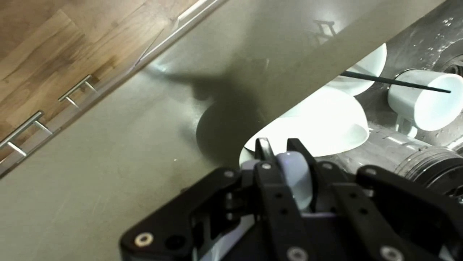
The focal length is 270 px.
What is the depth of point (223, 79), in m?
0.194
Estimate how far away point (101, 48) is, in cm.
101.8
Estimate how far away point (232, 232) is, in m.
0.119
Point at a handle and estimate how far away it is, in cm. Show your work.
Pixel: (410, 129)
Edge pixels: (396, 122), (417, 131)
Size in the image = √((417 - 396)² + (131 - 122)²) = 23 px
Physical size ≈ 3.5 cm
Distance from the camera = focal length · physical size / size in the image = 270 · 3.5 / 23 = 41.1 cm
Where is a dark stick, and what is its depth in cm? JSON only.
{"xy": [351, 74], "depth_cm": 33.2}
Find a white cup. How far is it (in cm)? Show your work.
Pixel: (428, 109)
Edge pixels: (425, 70), (425, 130)
Size in the image = 130 - 70 = 60 px
Physical size ≈ 9.0 cm
Distance from the camera = focal length · physical size / size in the image = 270 · 9.0 / 60 = 40.5 cm
